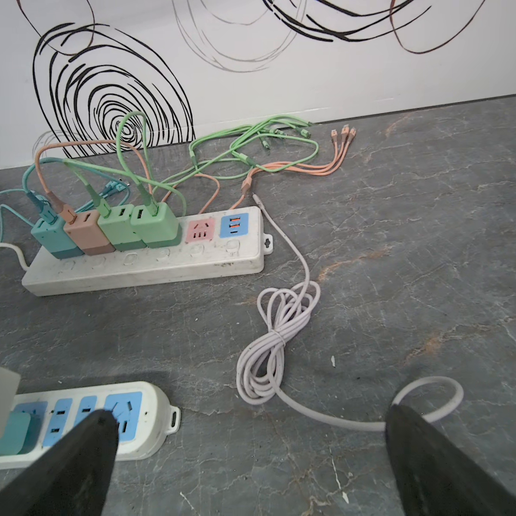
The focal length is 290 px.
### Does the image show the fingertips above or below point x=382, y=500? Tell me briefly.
In the image, the fingertips are above point x=382, y=500.

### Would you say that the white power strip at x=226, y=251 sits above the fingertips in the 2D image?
Yes.

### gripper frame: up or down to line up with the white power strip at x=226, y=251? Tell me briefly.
Move down.

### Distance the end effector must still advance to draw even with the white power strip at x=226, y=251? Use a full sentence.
Ignoring sideways offset, the white power strip at x=226, y=251 is ahead of the fingertips along the tool axis by 22.5 cm.

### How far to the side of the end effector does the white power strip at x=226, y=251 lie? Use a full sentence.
Relative to the jaws, the side-to-side position of the white power strip at x=226, y=251 is 3.0 cm left.

